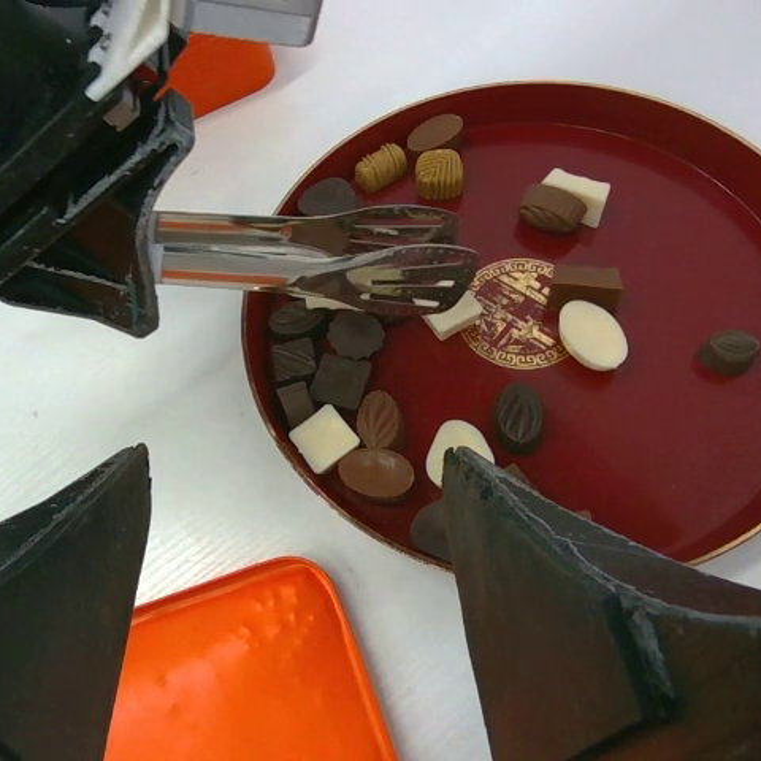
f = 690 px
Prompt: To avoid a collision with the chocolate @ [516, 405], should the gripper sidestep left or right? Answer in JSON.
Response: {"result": "left"}

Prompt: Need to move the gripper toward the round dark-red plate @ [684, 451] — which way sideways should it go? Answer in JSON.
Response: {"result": "right"}

